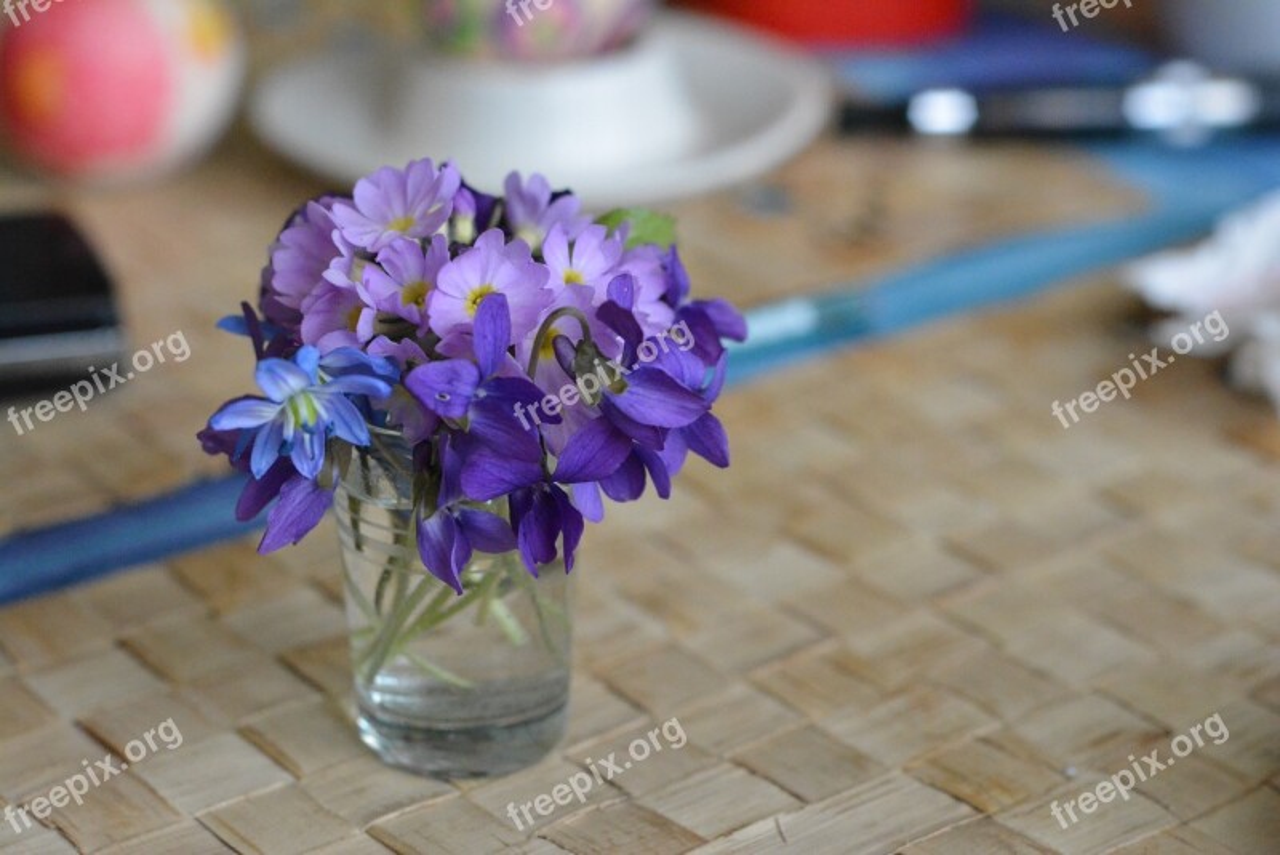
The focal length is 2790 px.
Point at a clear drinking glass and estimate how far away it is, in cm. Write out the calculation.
Position in the image: (447, 638)
Endpoints: (351, 458), (514, 769)
Size in the image = √((514 − 351)² + (769 − 458)²) = 351 px
True size ≈ 6.2 cm
Distance = focal length × true size / size in the image = 2790 × 6.2 / 351 = 49.3 cm
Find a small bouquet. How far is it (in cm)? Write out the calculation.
Position in the image: (474, 362)
Endpoints: (258, 367), (743, 338)
Size in the image = √((743 − 258)² + (367 − 338)²) = 486 px
True size ≈ 8.0 cm
Distance = focal length × true size / size in the image = 2790 × 8.0 / 486 = 45.9 cm
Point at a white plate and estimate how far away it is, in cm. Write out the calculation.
Position in the image: (562, 114)
Endpoints: (255, 119), (831, 104)
Size in the image = √((831 − 255)² + (119 − 104)²) = 576 px
True size ≈ 15.8 cm
Distance = focal length × true size / size in the image = 2790 × 15.8 / 576 = 76.5 cm
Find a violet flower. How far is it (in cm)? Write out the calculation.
Position in the image: (300, 412)
Endpoints: (213, 428), (389, 385)
Size in the image = √((389 − 213)² + (428 − 385)²) = 181 px
True size ≈ 2.9 cm
Distance = focal length × true size / size in the image = 2790 × 2.9 / 181 = 44.7 cm
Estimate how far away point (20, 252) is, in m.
0.662
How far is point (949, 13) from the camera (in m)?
0.890
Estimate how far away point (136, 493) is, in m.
0.599
